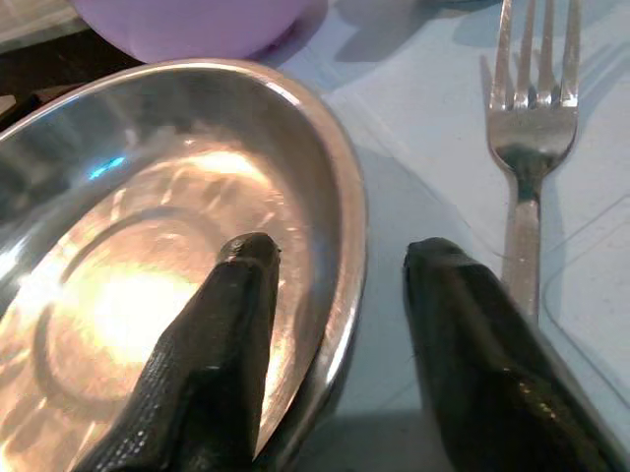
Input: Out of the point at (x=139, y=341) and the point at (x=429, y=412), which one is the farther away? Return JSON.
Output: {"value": "point at (x=139, y=341)"}
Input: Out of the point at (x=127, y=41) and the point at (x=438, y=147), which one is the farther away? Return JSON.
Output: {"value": "point at (x=127, y=41)"}
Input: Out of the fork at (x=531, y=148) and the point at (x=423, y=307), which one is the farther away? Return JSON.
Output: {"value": "fork at (x=531, y=148)"}
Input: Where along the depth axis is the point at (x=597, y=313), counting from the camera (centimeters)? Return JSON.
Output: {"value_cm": 8.4}
